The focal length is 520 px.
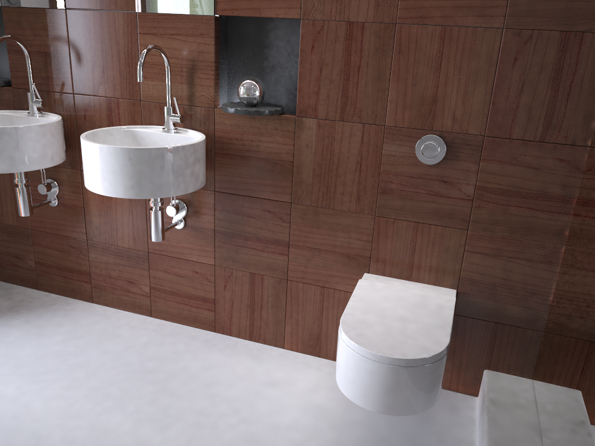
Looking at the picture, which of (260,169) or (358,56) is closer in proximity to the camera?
(358,56)

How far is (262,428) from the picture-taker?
5.55 ft

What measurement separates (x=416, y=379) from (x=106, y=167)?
112cm

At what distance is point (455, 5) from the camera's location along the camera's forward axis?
154cm

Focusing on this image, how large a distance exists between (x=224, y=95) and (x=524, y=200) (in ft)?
3.71

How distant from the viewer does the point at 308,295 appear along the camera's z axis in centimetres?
201

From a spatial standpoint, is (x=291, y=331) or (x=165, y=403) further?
(x=291, y=331)

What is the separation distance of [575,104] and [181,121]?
4.27 feet

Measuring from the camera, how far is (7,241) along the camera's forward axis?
8.06 feet

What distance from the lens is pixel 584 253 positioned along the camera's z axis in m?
1.39

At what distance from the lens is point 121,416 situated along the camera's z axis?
5.61ft

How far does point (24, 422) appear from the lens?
5.45 ft

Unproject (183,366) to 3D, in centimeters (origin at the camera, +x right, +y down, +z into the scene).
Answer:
(-44, 55, 199)

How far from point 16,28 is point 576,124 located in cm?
209

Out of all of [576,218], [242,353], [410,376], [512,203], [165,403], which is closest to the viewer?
[410,376]

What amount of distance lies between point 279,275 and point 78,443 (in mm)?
884

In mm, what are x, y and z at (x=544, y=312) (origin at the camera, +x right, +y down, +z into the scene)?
(828, 301, 1726)

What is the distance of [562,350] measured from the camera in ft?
4.79

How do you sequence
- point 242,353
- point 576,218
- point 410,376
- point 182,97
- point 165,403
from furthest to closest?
point 242,353 > point 182,97 > point 165,403 > point 576,218 > point 410,376

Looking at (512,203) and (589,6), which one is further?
(512,203)

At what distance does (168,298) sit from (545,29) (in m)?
1.73

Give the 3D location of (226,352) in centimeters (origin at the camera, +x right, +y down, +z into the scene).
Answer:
(-29, 52, 209)

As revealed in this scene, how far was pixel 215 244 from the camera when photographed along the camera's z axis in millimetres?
2079
